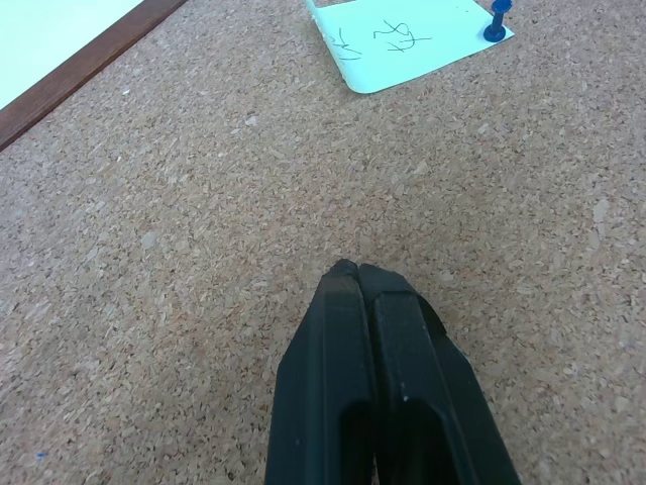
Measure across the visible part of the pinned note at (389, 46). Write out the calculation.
Real span: about 6.0 cm
Edge pixels: (327, 46), (490, 46)
Span in the image = 490 - 327 = 163 px
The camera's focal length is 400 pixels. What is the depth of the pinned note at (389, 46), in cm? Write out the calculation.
Distance = focal length * real span / span in the image = 400 * 6.0 / 163 = 14.7 cm
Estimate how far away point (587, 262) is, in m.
0.10
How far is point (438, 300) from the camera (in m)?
0.10
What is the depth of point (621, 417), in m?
0.08
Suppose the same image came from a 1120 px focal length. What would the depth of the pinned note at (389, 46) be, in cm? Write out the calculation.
Distance = focal length * real span / span in the image = 1120 * 6.0 / 163 = 41.2 cm
